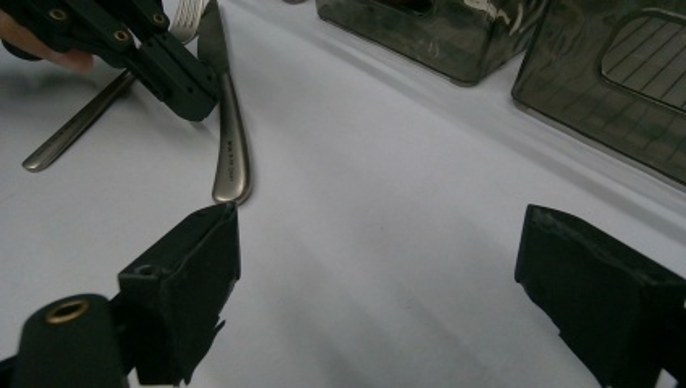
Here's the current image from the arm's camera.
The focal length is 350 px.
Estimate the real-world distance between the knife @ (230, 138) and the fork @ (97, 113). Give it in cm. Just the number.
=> 9.1
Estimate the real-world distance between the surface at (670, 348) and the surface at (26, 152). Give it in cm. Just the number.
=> 27.5
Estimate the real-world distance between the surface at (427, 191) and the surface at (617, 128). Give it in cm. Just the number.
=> 9.6
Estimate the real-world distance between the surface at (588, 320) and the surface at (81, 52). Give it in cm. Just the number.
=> 24.0
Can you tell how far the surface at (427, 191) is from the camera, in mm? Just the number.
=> 163
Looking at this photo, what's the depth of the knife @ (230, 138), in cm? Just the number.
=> 19.2
